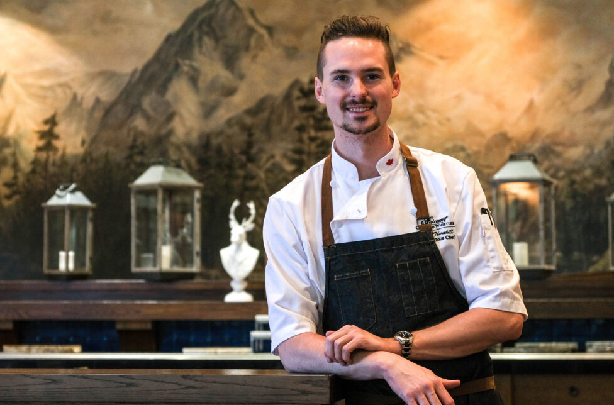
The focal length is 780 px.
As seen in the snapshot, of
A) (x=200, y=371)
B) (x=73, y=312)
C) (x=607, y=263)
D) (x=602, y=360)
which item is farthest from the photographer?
(x=607, y=263)

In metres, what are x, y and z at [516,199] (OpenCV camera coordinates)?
(1.23, -0.02, 4.60)

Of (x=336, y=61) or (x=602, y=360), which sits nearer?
(x=336, y=61)

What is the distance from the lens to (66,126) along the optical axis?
6.01 m

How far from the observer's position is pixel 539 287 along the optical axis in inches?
156

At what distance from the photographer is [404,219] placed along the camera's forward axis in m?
1.78

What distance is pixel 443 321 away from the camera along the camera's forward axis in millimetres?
1687

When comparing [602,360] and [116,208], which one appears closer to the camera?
[602,360]

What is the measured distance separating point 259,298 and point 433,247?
2786mm

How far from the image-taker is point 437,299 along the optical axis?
170cm

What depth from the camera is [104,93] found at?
601 centimetres

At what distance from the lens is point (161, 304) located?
11.7ft

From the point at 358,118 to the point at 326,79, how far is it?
13 cm

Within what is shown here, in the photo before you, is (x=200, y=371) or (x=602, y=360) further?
(x=602, y=360)

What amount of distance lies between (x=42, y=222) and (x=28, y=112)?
0.89 metres

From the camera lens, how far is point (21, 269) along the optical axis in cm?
584

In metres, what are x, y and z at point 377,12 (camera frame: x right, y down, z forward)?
(0.52, -1.39, 5.76)

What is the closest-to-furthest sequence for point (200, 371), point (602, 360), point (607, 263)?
1. point (200, 371)
2. point (602, 360)
3. point (607, 263)

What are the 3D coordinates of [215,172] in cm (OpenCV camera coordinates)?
(-68, -22, 580)

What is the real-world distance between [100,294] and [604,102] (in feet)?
12.1

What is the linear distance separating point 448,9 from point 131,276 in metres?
3.04

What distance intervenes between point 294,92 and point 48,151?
1948 millimetres

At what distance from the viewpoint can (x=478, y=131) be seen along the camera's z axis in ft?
18.5
